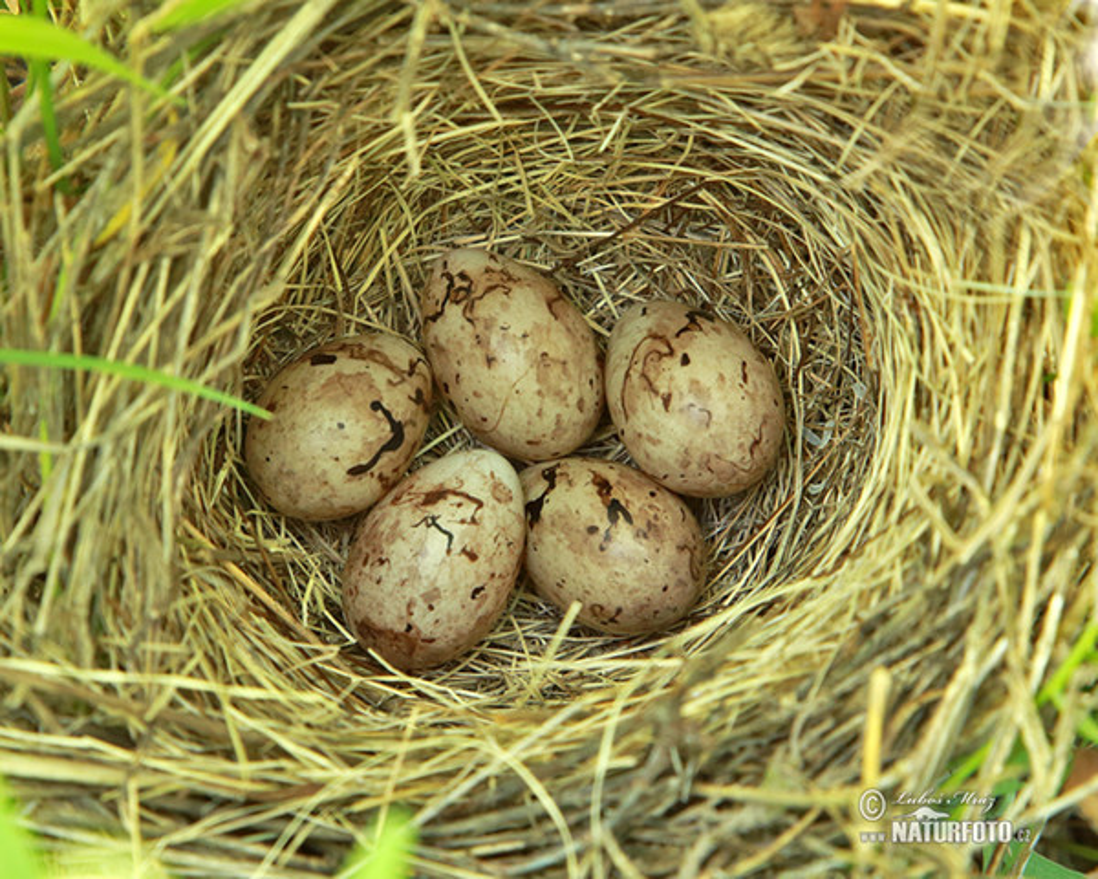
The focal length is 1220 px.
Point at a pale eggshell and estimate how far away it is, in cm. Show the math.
Position in the image: (436, 561)
Edges: (381, 654), (498, 455)
Apparent span = sqrt((498 - 381)^2 + (654 - 455)^2) = 231 px
Physical span: about 2.0 cm
Depth = focal length * physical span / apparent span = 1220 * 2.0 / 231 = 10.6 cm
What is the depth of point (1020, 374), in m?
0.088
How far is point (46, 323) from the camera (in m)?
0.087
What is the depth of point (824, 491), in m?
0.110
